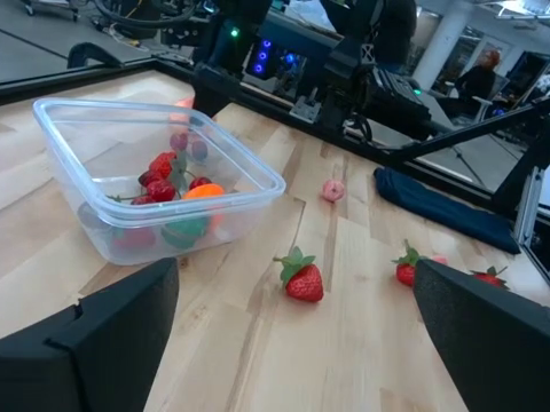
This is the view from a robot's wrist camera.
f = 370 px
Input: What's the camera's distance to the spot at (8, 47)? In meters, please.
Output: 2.870 m.
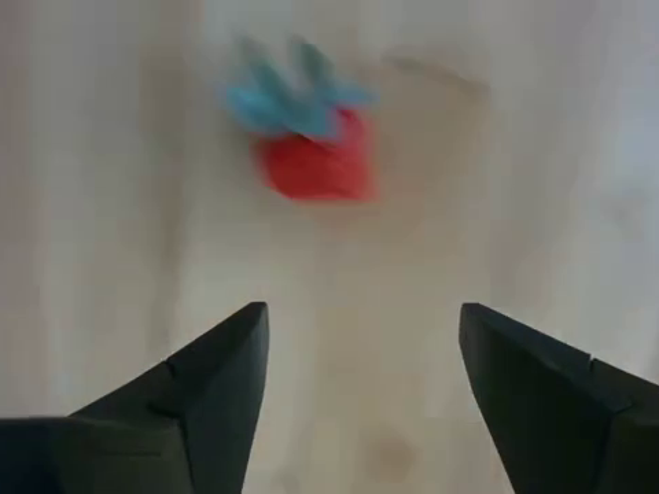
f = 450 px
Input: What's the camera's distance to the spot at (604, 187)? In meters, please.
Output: 0.154 m.
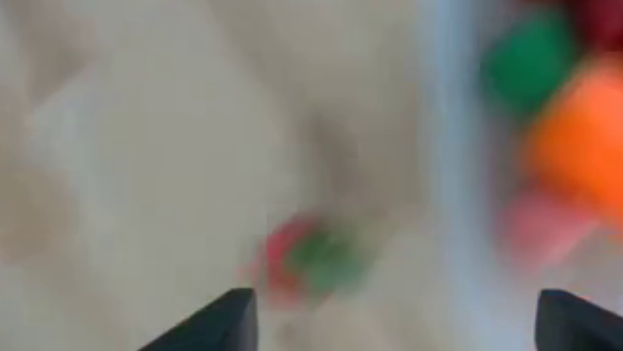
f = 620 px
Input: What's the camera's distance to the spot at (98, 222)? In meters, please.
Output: 0.265 m.
